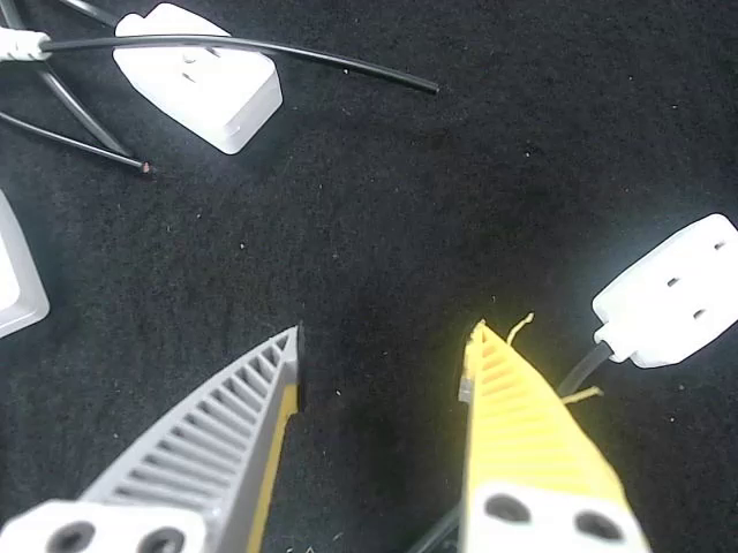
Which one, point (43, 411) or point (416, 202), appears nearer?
point (43, 411)

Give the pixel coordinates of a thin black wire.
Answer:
(290, 52)

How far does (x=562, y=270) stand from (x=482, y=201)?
3.5 centimetres

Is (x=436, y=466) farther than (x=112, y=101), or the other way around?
(x=112, y=101)

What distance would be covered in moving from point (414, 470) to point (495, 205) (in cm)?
9.0

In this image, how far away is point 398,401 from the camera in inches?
6.26

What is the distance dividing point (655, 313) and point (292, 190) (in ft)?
0.39

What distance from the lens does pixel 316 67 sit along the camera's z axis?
192 millimetres

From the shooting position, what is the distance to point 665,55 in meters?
0.20

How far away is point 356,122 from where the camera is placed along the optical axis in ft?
0.61

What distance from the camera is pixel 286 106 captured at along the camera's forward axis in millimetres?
186

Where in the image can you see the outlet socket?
(675, 289)

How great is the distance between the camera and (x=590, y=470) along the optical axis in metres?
0.08

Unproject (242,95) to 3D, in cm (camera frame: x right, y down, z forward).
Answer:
(-3.5, -5.4, 16.3)

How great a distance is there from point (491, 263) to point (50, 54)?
160mm

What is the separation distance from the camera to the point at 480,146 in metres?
0.19

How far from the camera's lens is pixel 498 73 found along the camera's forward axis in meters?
0.20

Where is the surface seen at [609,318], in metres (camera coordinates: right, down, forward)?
(0.078, 0.015, 0.161)

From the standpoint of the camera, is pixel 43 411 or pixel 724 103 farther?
pixel 724 103
